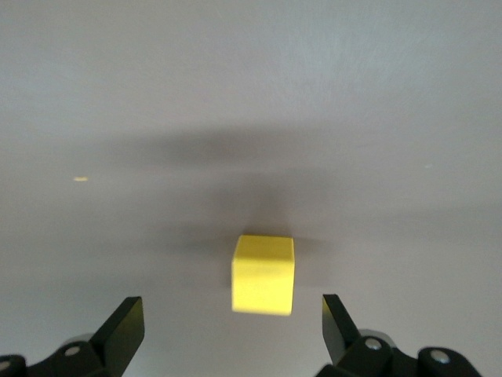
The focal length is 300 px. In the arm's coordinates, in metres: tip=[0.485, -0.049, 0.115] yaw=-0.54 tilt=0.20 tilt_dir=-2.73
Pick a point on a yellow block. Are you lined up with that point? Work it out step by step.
Yellow block: at (263, 258)
Where the gripper would land: (254, 219)
Gap right in the picture ≈ 0.011 m
Gap up in the picture ≈ -0.017 m
Picture right, in the arm's axes = (cos(yaw), sin(yaw)) = (cos(-0.54), sin(-0.54)) = (0.858, -0.514)
Picture up, in the arm's axes = (-sin(yaw), cos(yaw)) = (0.514, 0.858)
Move = gap right × picture right + gap up × picture up = 0.011 × (0.858, -0.514) + (-0.017) × (0.514, 0.858) = (0.001, -0.020) m
Target = tip + move = (0.485, -0.049) + (0.001, -0.020) = (0.486, -0.069) m
Length of the move = √(0.001² + (-0.020)²) = 0.02002 m
Lined up (within 0.02 m)? 0.02002 ≥ 0.02, so no
